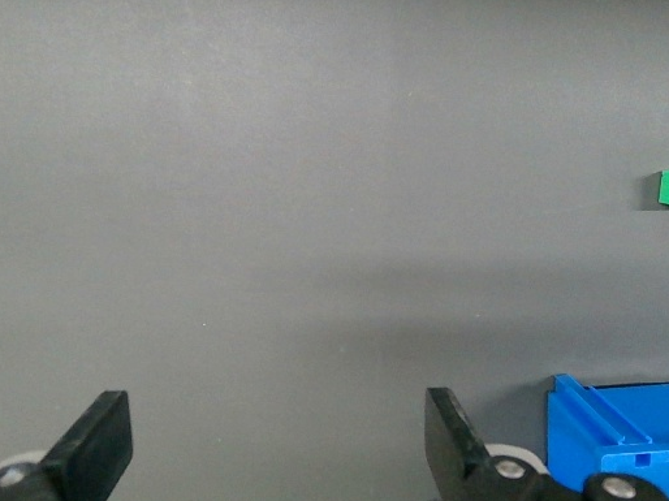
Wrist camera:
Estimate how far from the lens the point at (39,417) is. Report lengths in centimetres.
58.6
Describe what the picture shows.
A mostly empty grey surface is seen between two black gripper fingers, with a blue plastic container at the lower right and a bit of a green object at the right edge.
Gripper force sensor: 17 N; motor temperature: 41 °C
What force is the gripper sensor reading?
The gripper force sensor reads 17 N.
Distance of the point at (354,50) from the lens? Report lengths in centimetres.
52.1
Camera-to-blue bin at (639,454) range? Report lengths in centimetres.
46.3
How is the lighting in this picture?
The lighting is soft and fairly dim, with faint shadows on the surface.
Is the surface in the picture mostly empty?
Yes, mostly empty.
